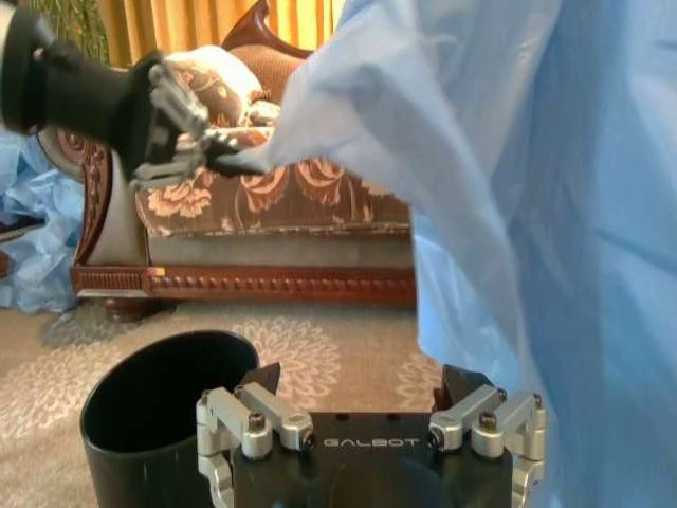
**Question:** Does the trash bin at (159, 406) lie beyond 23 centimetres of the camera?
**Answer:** Yes

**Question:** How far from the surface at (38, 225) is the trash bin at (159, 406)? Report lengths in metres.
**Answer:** 1.200 metres

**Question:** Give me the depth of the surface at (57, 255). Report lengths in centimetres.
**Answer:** 119.7 centimetres

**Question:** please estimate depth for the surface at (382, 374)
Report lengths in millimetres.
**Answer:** 914 millimetres

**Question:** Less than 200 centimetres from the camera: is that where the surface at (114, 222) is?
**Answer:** Yes

